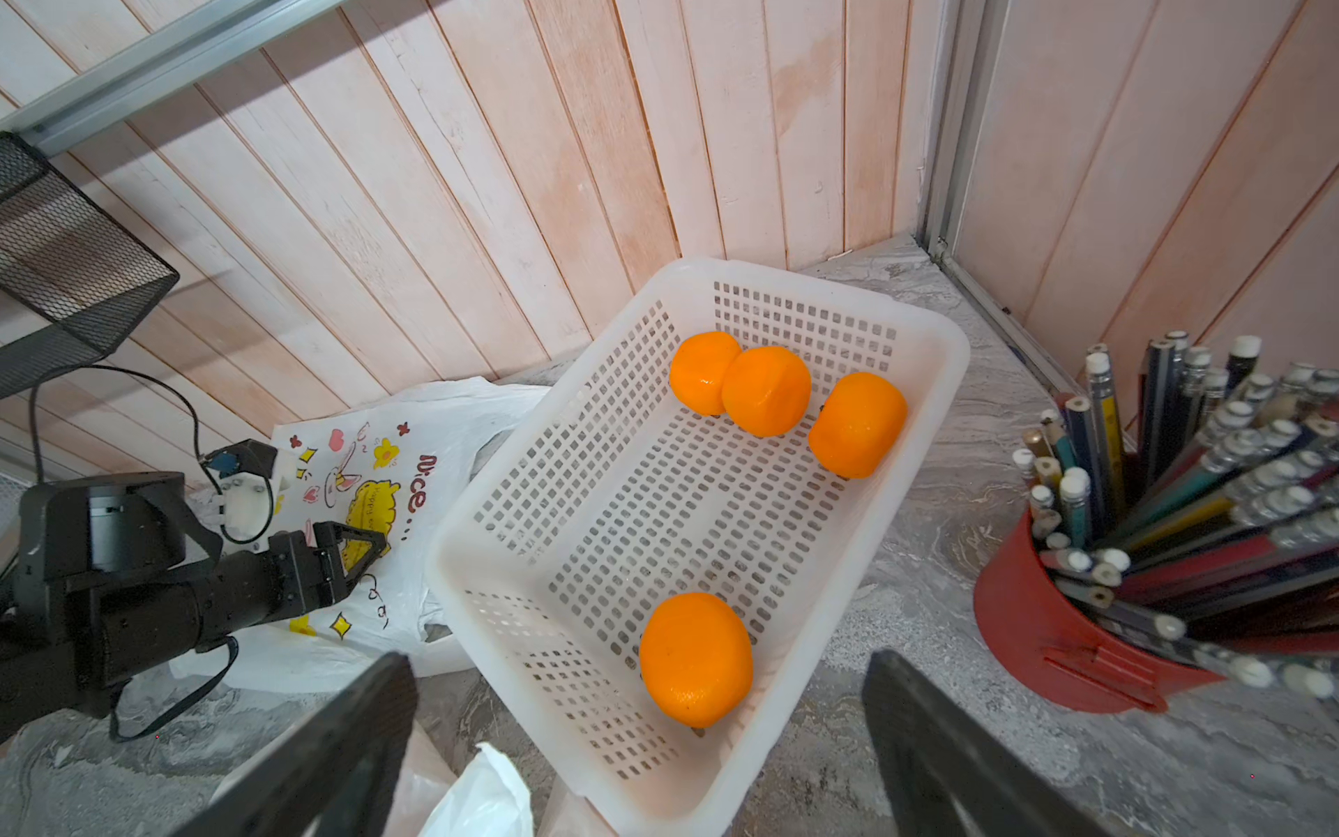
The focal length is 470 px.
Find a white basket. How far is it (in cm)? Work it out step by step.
Position in the image: (941, 347)
Edges: (544, 755), (798, 274)
Span in the image = √((798 − 544)² + (755 − 274)²) = 544 px
Physical span ≈ 35.8 cm
Depth = focal length × physical span ÷ span in the image = 470 × 35.8 ÷ 544 = 30.9 cm
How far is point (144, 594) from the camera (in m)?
0.29
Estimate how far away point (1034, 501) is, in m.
0.19
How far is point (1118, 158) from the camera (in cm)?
32.2
